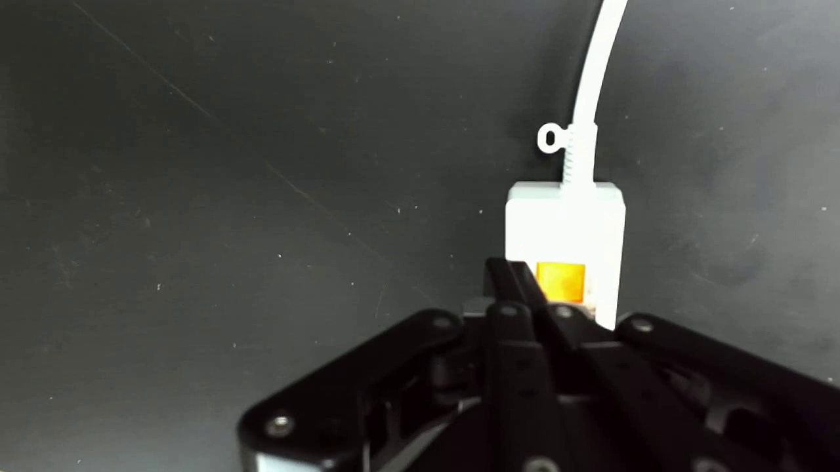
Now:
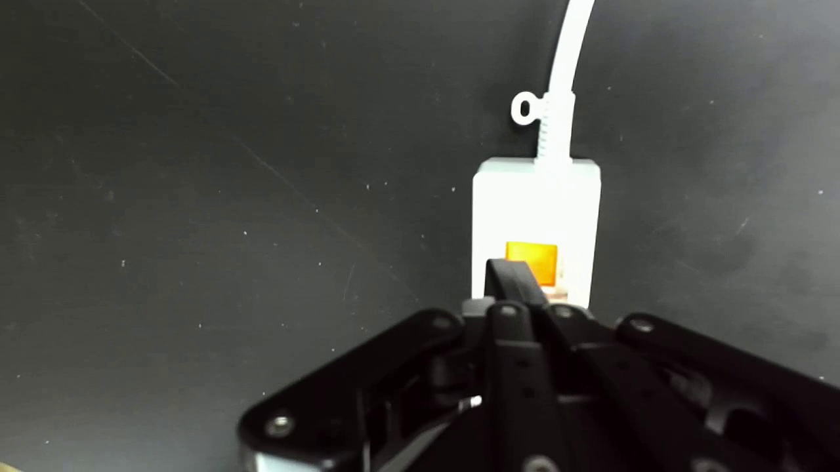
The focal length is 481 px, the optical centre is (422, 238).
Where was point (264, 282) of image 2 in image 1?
[297, 302]
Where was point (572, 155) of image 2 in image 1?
[595, 179]
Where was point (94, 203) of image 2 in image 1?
[131, 230]
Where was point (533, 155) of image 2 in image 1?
[558, 179]
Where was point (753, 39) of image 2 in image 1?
[759, 72]
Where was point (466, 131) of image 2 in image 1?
[493, 158]
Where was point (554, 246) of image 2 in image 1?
[582, 265]
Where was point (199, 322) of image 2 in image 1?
[233, 341]
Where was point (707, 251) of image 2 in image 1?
[720, 264]
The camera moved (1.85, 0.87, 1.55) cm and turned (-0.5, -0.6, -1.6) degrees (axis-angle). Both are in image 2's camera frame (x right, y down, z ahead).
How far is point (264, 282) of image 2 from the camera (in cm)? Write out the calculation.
Same point in image 1: (297, 302)
Lens distortion: small
With the camera's turn undone = (297, 302) rotated by (0.5, 0.6, 1.6) degrees = (301, 294)
Parallax in x = 301 − 264 = 37 px
Pixels from centre = 301 − 422 = -121 px
Depth = (focal length × move right − pixels from centre × move ahead) / parallax = (481 × 1.85 − (-121) × 1.55) / 37 = (889.85 − (-187.55)) / 37 = 1077.4 / 37 = 29.1 cm
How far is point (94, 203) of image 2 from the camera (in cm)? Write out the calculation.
Same point in image 1: (131, 230)
Lens distortion: small
With the camera's turn undone = (131, 230) rotated by (0.5, 0.6, 1.6) degrees = (138, 218)
Parallax in x = 138 − 94 = 44 px
Pixels from centre = 138 − 422 = -284 px
Depth = (focal length × move right − pixels from centre × move ahead) / parallax = (481 × 1.85 − (-284) × 1.55) / 44 = (889.85 − (-440.2)) / 44 = 1330.05 / 44 = 30.2 cm
